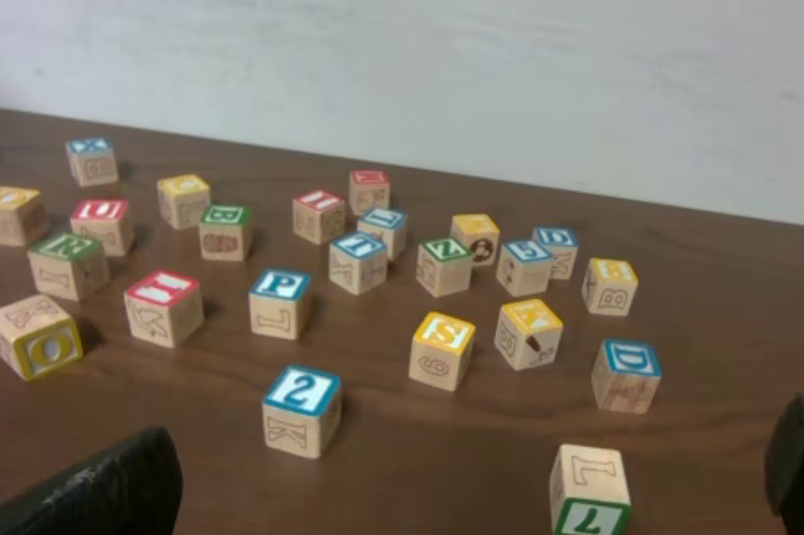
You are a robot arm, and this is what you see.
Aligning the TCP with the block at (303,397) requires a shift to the left.
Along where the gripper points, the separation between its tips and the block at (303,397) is 15.9 centimetres.
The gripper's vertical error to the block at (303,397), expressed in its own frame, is 10.4 centimetres down.
